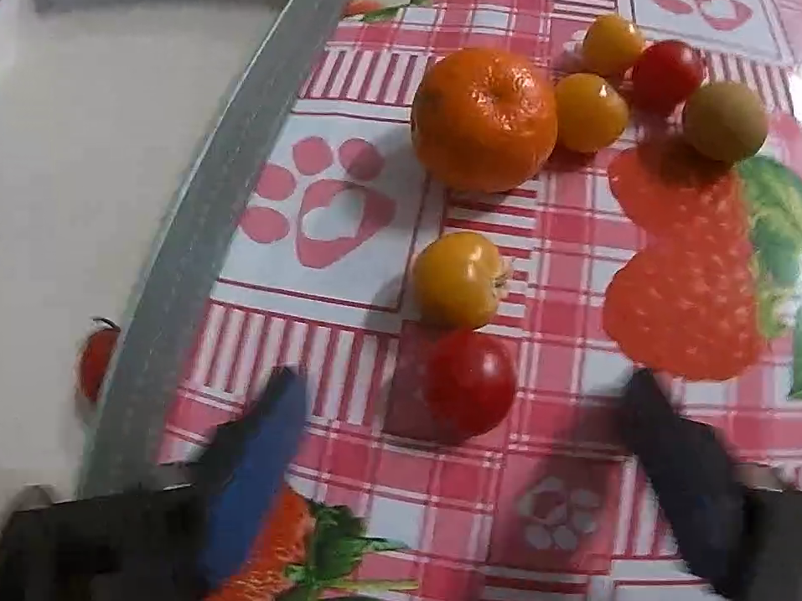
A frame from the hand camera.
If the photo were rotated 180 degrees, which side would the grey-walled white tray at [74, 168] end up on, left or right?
Right
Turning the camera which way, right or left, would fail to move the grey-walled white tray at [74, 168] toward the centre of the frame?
Right
